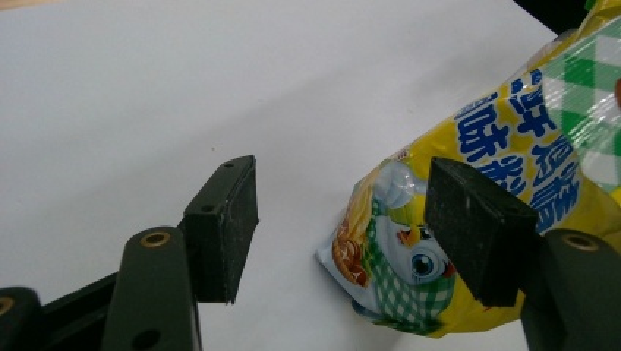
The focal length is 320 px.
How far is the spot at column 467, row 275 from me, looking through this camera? Approximately 8.1 centimetres.
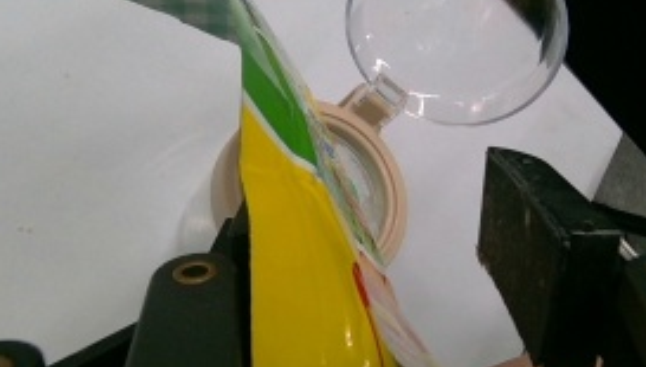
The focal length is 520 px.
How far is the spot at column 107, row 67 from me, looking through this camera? Approximately 27.9 centimetres.
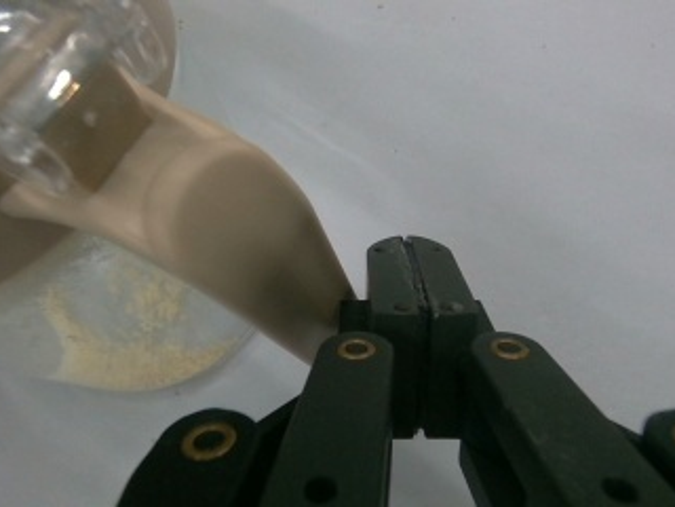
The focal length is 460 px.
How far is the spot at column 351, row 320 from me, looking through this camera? Approximately 8.1 centimetres.
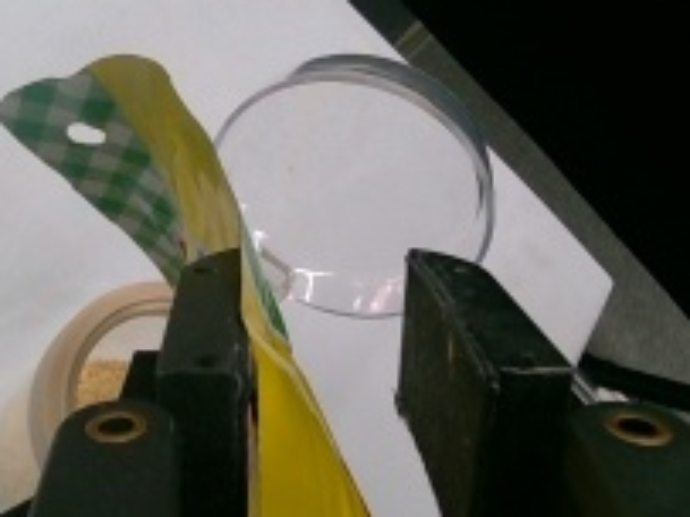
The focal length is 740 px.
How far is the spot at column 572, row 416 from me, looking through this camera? Approximately 7.8 centimetres.
